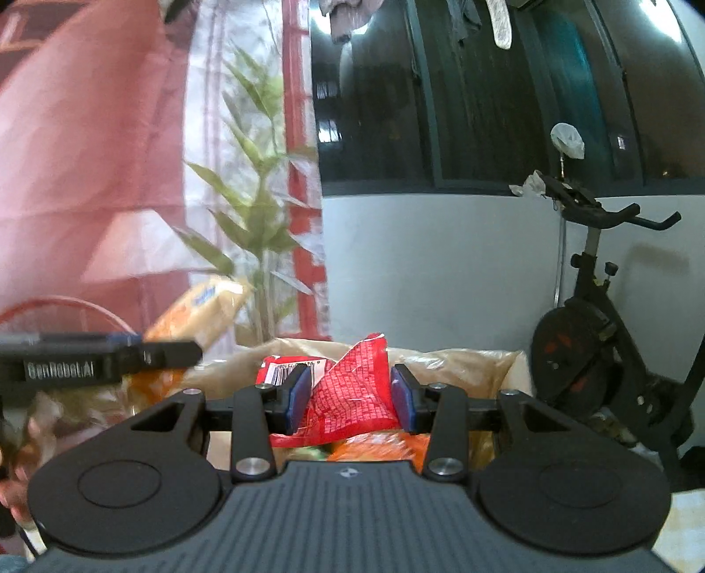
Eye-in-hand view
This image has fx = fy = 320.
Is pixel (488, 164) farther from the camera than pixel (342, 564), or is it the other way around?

Pixel (488, 164)

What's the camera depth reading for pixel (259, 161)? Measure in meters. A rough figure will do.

~0.70 m

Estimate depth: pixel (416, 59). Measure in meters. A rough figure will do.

~1.21 m

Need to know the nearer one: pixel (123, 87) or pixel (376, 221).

Pixel (123, 87)

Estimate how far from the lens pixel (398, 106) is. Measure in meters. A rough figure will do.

~1.29 m

